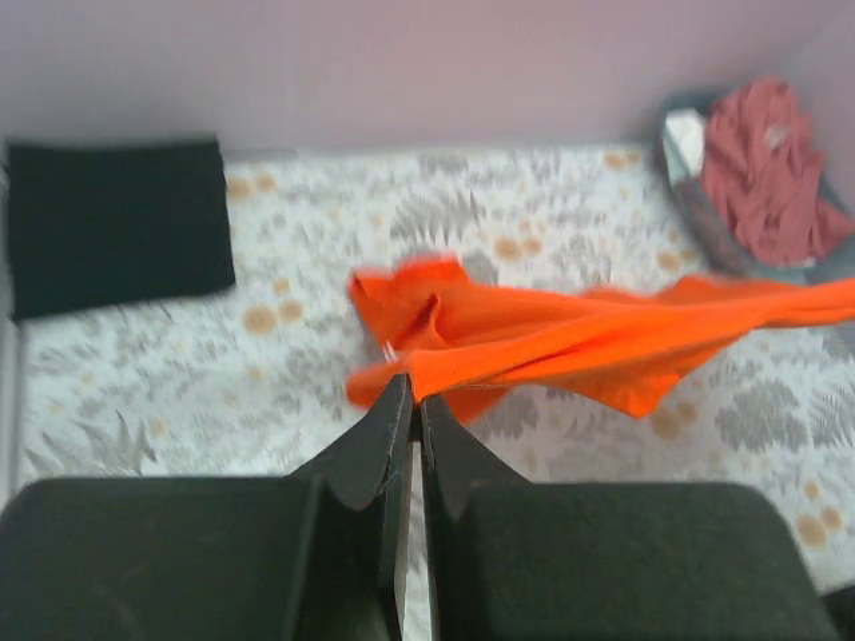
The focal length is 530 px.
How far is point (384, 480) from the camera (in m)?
0.078
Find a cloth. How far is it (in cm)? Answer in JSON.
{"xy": [762, 174], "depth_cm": 79.6}
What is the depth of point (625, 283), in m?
0.770
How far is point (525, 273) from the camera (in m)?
0.743
